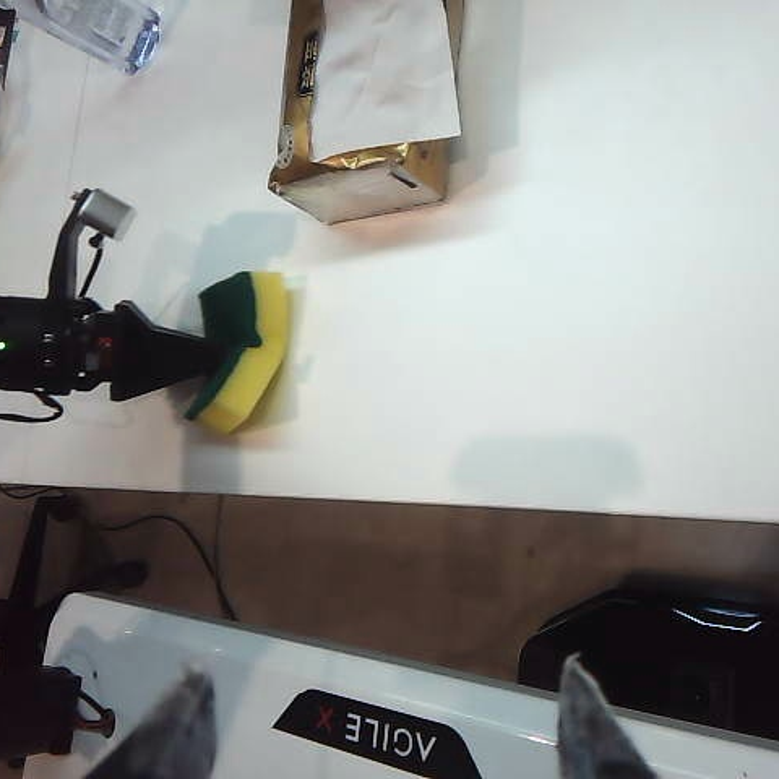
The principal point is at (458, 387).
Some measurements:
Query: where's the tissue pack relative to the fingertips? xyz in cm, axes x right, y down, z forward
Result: (-2.7, -15.3, 31.4)
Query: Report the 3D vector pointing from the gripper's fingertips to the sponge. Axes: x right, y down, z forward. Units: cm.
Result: (-13.6, -9.0, 39.8)
